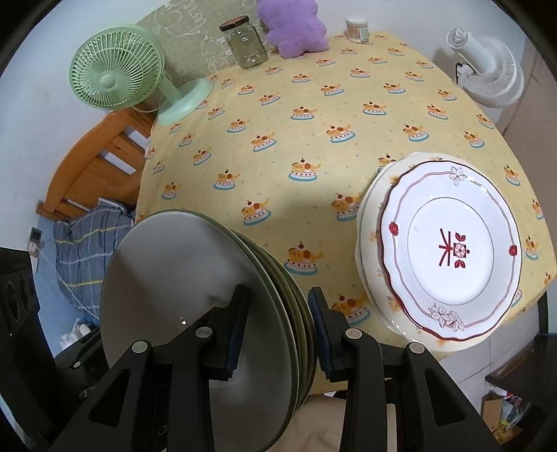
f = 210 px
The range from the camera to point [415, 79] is 26 centimetres.
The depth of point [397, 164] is 19 centimetres.
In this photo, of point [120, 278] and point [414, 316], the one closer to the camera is point [120, 278].
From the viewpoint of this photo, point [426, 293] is 16 centimetres away.
